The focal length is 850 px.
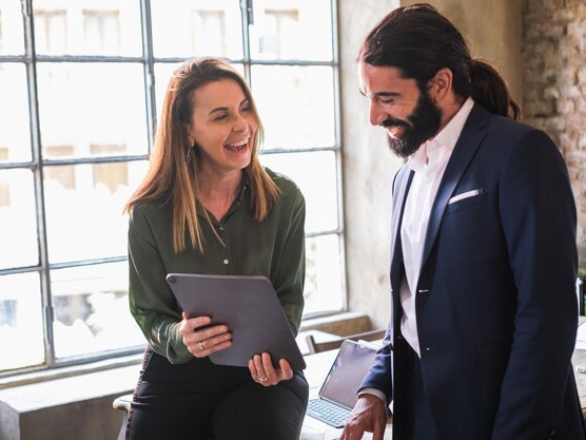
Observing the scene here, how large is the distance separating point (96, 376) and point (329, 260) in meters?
1.67

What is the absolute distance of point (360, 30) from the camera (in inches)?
193

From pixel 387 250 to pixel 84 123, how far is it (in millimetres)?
1853

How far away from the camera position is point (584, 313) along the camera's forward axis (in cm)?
433

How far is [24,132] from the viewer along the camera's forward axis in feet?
13.4

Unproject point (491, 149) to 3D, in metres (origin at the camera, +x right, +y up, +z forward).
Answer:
(0.44, 0.15, 1.87)

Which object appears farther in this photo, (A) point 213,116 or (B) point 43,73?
(B) point 43,73

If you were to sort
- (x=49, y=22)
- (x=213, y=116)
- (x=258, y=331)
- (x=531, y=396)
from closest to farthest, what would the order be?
(x=531, y=396) < (x=258, y=331) < (x=213, y=116) < (x=49, y=22)

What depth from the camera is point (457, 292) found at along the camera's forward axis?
1873 millimetres

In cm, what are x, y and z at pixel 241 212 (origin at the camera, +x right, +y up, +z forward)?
(-16, 2, 271)

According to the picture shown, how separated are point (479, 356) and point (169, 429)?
107 centimetres

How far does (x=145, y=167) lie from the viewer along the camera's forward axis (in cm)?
443

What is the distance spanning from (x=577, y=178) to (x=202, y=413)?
318 cm

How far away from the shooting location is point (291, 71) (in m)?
4.96

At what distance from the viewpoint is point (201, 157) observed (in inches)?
111

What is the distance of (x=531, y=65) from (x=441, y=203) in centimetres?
352

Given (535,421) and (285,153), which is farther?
(285,153)

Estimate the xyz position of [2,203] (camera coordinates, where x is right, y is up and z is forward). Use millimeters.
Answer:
(-1389, 81, 4047)

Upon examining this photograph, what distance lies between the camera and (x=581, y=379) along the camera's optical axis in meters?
2.82

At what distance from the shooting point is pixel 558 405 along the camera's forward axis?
71.1 inches

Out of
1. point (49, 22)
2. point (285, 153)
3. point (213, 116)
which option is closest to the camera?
point (213, 116)

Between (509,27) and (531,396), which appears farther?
(509,27)

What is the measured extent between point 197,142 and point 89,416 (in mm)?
1635
